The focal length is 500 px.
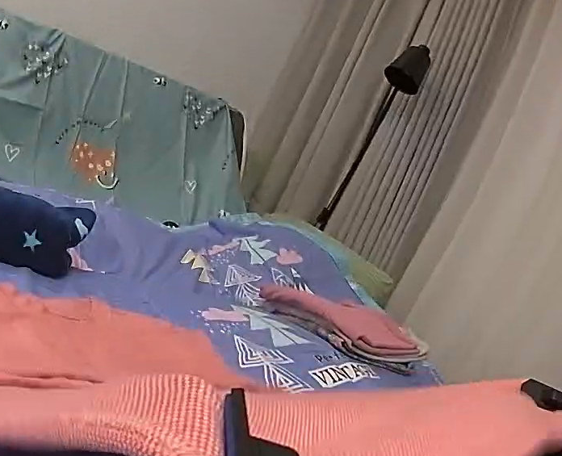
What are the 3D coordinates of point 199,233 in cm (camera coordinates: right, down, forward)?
(-21.7, 1.4, 132.5)

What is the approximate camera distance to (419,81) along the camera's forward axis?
4.903 feet

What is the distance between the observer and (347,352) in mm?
794

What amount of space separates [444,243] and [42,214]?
1.222 metres

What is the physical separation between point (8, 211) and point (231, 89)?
1.493m

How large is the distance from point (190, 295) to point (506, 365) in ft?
3.147

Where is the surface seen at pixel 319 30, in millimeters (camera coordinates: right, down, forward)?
(180, -852, 2022)

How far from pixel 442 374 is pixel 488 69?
3.267 feet

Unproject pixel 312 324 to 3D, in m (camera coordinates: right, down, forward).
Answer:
(0.056, 0.169, 0.862)

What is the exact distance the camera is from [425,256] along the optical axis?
5.013ft

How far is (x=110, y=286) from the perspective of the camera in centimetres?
67.4

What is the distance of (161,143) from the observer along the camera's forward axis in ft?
5.048

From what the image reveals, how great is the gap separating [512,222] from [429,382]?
653mm

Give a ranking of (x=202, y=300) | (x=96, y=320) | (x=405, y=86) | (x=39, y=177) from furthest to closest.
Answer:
(x=405, y=86)
(x=39, y=177)
(x=202, y=300)
(x=96, y=320)

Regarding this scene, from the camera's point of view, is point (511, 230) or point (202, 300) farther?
point (511, 230)

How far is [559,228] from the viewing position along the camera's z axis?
126.6 centimetres

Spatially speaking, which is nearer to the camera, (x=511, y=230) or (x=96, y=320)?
(x=96, y=320)

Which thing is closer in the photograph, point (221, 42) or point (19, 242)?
point (19, 242)

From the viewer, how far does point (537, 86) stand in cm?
137.7

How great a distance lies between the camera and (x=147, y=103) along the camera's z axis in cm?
150.2

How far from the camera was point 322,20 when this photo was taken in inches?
79.65

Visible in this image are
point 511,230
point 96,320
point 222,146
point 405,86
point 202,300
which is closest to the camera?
point 96,320

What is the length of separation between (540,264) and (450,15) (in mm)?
928
